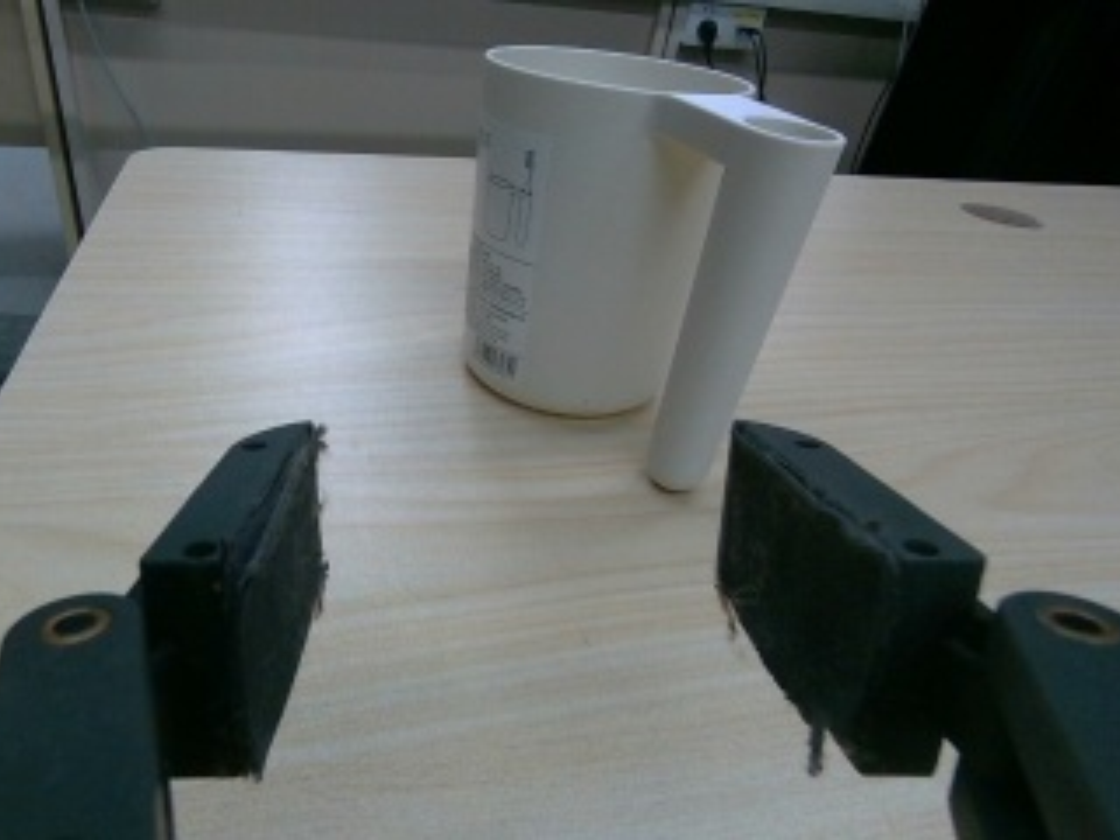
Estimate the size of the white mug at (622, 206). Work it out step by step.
True size: about 11.6 cm
Edges: (541, 407), (680, 63)
Size in pixels = sqrt((680 - 541)^2 + (407 - 63)^2) = 371 px
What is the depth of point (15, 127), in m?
1.465
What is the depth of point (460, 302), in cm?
30.8
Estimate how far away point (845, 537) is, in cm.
7.5
